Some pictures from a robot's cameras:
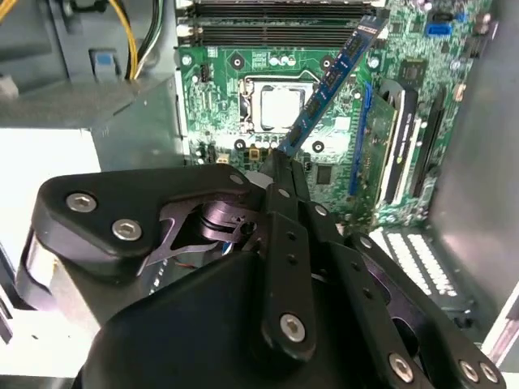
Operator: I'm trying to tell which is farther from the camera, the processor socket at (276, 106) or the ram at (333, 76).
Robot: processor socket
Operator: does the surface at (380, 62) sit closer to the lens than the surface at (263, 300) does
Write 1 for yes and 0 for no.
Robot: 0
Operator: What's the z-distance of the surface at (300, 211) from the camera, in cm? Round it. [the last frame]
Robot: 13
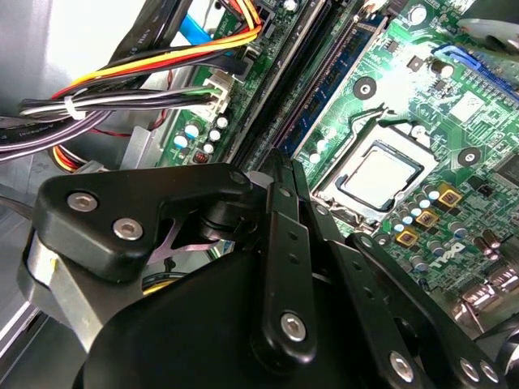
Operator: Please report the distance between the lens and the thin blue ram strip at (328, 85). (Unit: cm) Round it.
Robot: 17
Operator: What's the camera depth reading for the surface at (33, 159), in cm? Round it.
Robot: 16
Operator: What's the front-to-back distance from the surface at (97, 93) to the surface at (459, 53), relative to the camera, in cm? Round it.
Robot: 2
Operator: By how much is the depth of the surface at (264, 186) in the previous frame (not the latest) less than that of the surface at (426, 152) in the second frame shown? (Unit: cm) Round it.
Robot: 4
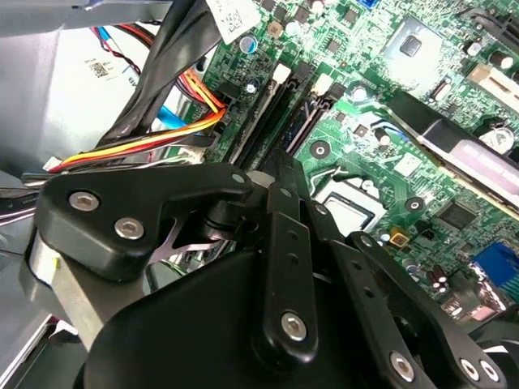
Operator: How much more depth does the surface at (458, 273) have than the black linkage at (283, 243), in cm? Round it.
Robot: 14
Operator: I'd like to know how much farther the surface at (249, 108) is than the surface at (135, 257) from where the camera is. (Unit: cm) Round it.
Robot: 11
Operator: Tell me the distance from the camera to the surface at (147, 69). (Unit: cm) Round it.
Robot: 12
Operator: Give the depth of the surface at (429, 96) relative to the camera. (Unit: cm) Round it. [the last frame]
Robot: 17
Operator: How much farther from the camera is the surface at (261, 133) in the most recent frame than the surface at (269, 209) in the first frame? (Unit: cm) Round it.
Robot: 8
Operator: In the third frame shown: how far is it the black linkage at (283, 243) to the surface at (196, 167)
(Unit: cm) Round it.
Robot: 4
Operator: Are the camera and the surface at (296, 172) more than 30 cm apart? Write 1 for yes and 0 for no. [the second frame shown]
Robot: 0
